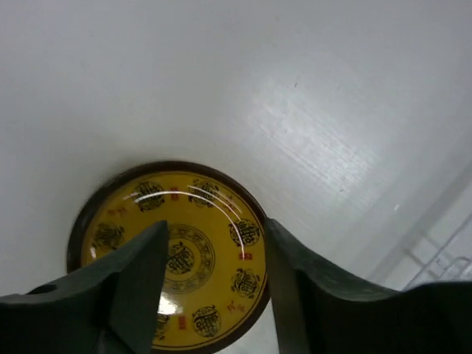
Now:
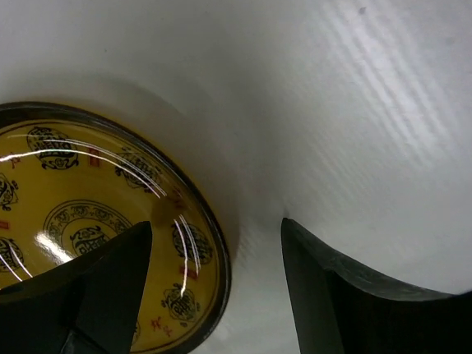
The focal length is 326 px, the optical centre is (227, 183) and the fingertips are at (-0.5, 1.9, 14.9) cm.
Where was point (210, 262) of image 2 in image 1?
[259, 239]
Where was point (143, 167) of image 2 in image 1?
[206, 190]
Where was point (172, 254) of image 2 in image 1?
[232, 247]
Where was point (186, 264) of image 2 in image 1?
[242, 250]
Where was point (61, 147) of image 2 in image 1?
[153, 192]
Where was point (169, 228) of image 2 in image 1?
[227, 228]
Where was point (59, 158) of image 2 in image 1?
[152, 201]
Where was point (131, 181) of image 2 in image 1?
[198, 203]
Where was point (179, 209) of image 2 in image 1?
[232, 211]
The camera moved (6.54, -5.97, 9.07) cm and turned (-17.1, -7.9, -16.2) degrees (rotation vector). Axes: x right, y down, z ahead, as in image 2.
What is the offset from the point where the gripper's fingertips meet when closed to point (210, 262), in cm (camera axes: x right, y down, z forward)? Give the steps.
In image 1: (259, 239)
Lens distortion: small
With the camera's turn undone = (259, 239) rotated by (17.1, 7.9, 16.2) degrees = (301, 155)
Shift in y = 155 − 262 = -107 px
Pixels from centre = 155 − 183 = -28 px
Depth = (focal length × move down − pixels from centre × move ahead) / shift = (326 × (-5.97) − (-28) × 9.07) / (-107) = (-1946.22 − (-253.96)) / (-107) = -1692.26 / (-107) = 15.8 cm
Right of the camera = (x − centre x) × depth / focal length = (210 − 227) × 15.8 / 326 = -0.8 cm
Down from the camera = (y − centre y) × depth / focal length = (262 − 183) × 15.8 / 326 = 3.8 cm
Offset = (right, down, depth) − fingertips = (-0.8, 3.8, 15.8) − (-0.5, 1.9, 14.9) = (-0.3, 1.9, 0.9) cm
Is that point where the fingertips would close? no
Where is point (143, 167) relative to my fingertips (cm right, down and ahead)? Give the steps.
In image 1: (206, 190)
Lens distortion: small
With the camera's turn undone = (206, 190) rotated by (17.1, 7.9, 16.2) degrees = (264, 92)
Shift in x = 264 − 143 = 121 px
Pixels from centre = 264 − 227 = 37 px
Depth = (focal length × move right − pixels from centre × move ahead) / shift = (326 × 6.54 − 37 × 9.07) / 121 = (2132.04 − 335.59) / 121 = 1796.45 / 121 = 14.8 cm
Right of the camera = (x − centre x) × depth / focal length = (143 − 227) × 14.8 / 326 = -3.8 cm
Down from the camera = (y − centre y) × depth / focal length = (167 − 183) × 14.8 / 326 = -0.7 cm
Offset = (right, down, depth) − fingertips = (-3.8, -0.7, 14.8) − (-0.5, 1.9, 14.9) = (-3.3, -2.6, -0.1) cm
Is that point where the fingertips would close? no
